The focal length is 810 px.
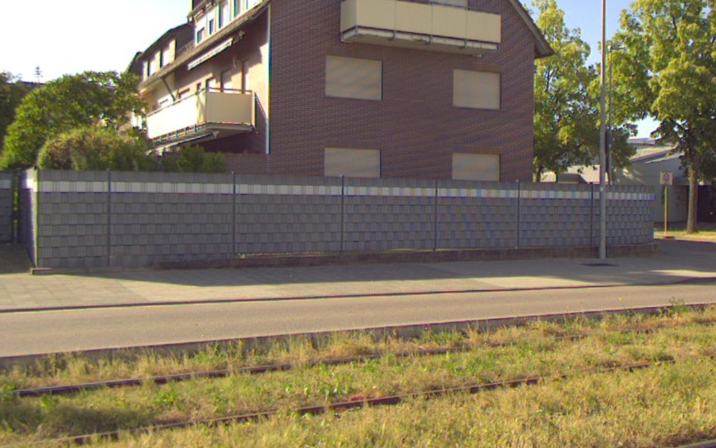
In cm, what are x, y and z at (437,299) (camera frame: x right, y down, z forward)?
(126, 112, 1265)

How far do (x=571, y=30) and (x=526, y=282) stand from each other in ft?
124

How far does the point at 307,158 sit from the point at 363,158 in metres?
1.94

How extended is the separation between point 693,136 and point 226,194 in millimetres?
29072

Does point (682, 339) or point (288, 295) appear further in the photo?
point (288, 295)

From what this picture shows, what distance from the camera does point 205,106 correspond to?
2490 cm

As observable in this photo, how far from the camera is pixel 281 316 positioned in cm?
1041

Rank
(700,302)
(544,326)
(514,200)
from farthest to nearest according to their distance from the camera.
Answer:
1. (514,200)
2. (700,302)
3. (544,326)

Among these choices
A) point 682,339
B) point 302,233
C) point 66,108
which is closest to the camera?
point 682,339

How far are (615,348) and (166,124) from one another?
2373 cm

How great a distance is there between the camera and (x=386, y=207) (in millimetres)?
18951

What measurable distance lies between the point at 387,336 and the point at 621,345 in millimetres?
2416

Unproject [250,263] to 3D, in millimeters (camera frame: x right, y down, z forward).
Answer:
(-2249, 795, 17250)

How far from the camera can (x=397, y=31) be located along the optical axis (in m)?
24.7

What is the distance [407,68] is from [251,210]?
34.8 feet

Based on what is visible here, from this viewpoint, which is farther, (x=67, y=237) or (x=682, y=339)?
(x=67, y=237)

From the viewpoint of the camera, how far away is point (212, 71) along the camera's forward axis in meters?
29.5

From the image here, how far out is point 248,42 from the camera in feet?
84.7

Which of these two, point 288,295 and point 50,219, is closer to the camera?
point 288,295

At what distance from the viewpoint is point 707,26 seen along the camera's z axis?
36.4 meters

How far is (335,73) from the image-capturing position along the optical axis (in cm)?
2530

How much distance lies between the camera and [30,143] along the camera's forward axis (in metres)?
34.4

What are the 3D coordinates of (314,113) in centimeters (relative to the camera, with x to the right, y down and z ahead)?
(-133, -326, 2492)
